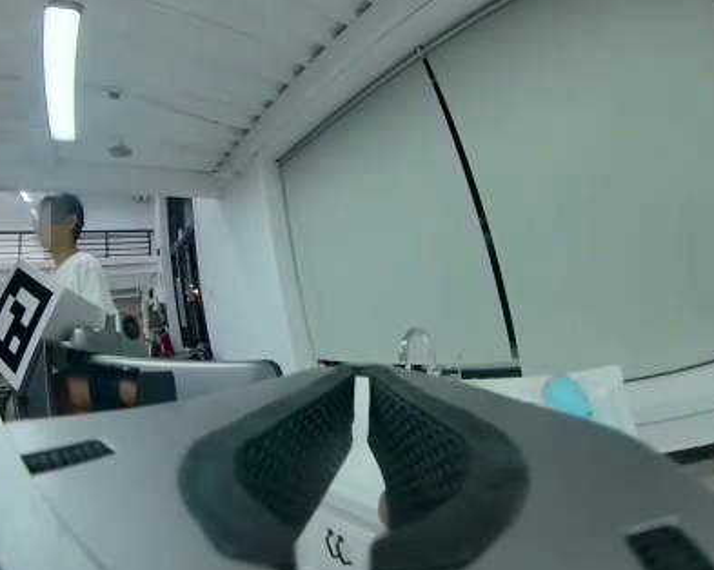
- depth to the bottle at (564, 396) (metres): 0.57
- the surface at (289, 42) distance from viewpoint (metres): 1.45
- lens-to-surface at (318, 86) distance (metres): 1.67
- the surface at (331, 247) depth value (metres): 2.27
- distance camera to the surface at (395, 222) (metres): 1.80
